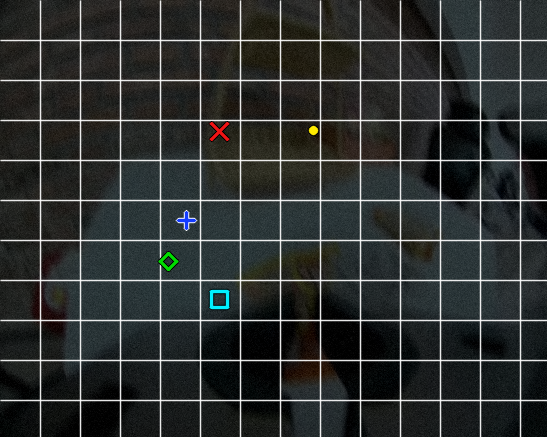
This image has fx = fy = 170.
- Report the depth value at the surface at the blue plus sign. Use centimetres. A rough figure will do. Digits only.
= 20
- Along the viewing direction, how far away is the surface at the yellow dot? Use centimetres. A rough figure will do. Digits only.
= 48
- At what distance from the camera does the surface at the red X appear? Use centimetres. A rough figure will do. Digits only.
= 34
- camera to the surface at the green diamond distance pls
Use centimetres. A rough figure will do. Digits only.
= 15
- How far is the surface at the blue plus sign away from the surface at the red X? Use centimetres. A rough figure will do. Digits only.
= 24
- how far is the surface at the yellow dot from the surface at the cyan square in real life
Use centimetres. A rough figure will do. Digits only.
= 52
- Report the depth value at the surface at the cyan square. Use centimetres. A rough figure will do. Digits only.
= 13
